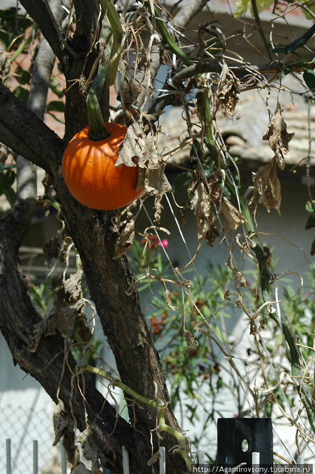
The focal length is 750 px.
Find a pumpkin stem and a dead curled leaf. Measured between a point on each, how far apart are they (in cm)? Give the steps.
Pumpkin stem: pixel (96, 119), depth ~ 168.1 cm
Dead curled leaf: pixel (145, 163), depth ~ 165.5 cm
Offset across the image ~ 14.9 cm
Depth offset = 168.1 - 165.5 = 2.6 cm
Total distance = sqrt(offset across the image**2 + depth offset**2) = sqrt(14.9**2 + 2.6**2) = 15.1 cm
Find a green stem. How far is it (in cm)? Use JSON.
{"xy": [145, 402], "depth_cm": 192.9}
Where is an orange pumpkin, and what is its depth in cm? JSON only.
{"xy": [99, 171], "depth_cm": 170.1}
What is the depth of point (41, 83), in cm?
271.6
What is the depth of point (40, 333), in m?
2.06
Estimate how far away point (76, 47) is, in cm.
191.8
